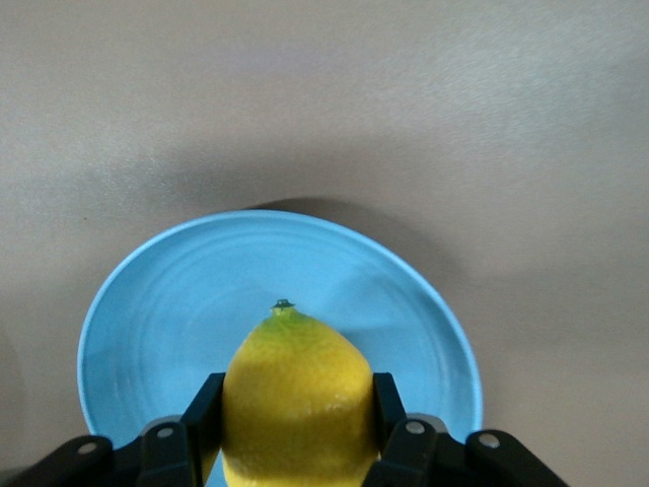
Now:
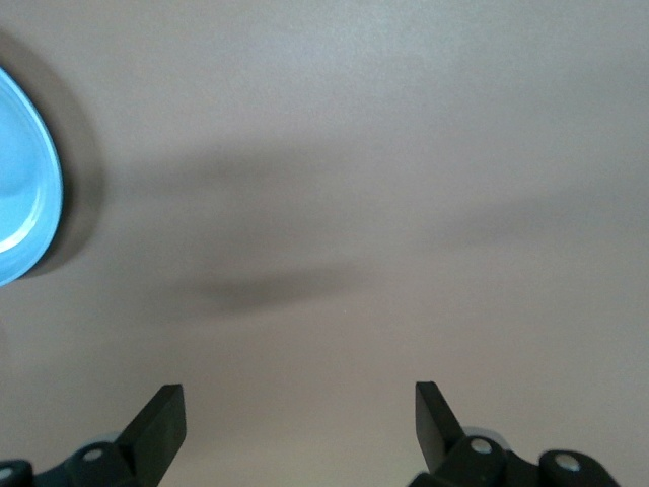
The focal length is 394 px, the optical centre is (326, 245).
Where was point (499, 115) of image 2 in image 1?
out of view
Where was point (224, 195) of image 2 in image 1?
out of view
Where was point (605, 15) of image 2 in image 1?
out of view
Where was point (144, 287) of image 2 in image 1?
out of view
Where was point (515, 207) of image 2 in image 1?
out of view
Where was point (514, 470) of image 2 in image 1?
on the gripper
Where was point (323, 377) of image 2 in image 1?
out of view
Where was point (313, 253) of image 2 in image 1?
out of view
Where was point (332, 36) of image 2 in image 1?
out of view
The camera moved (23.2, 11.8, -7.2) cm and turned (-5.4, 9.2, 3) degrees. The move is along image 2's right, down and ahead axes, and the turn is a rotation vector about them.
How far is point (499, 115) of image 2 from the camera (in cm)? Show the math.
Same point in image 1: out of view, so can't triangulate
Depth by eye: about 30.1 cm
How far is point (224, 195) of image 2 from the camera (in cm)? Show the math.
Same point in image 1: out of view, so can't triangulate
Depth by eye: about 31.0 cm
